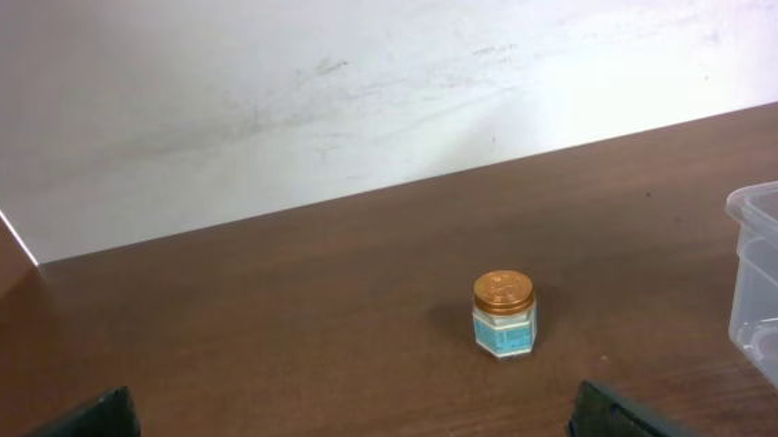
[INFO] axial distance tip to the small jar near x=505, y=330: 17.7 centimeters
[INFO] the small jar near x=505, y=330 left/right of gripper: right
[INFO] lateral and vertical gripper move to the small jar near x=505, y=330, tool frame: 10.0 centimeters right, 11.0 centimeters down
